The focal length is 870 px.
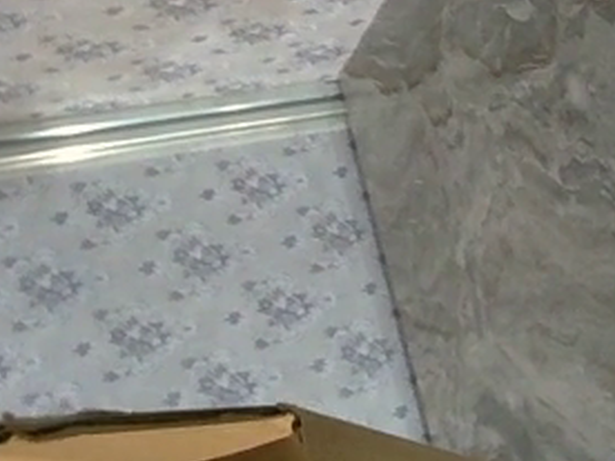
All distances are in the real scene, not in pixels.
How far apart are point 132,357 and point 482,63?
40.2 cm

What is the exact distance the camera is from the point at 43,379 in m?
0.745

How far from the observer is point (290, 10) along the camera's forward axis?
659 mm

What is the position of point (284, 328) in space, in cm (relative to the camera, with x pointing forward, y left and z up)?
(79.7, 2.0, -8.8)

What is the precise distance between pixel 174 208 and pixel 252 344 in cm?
14.2

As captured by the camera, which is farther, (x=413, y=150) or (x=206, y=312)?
(x=206, y=312)

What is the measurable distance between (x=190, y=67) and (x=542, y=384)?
38.6 cm

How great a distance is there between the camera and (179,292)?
78.5cm

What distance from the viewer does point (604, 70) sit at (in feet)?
1.378

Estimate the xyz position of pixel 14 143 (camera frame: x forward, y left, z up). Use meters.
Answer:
(0.766, 0.249, 0.075)

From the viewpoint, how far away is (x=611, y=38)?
1.343 feet

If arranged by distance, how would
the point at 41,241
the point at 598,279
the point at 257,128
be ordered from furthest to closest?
the point at 257,128 → the point at 41,241 → the point at 598,279

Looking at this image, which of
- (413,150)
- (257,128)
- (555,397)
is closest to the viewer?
(555,397)

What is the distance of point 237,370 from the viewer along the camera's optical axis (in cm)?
78.0

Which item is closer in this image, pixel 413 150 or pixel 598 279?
pixel 598 279

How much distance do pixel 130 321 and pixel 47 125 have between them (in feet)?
0.602

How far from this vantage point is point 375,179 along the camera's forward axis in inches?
30.70

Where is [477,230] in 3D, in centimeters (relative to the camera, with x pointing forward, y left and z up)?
(59.5, -11.8, 0.0)

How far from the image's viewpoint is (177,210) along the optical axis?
2.632 ft

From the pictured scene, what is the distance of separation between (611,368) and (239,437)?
405 mm

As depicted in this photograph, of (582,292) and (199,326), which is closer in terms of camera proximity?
(582,292)

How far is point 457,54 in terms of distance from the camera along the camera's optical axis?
575 millimetres

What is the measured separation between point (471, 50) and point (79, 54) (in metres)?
0.295
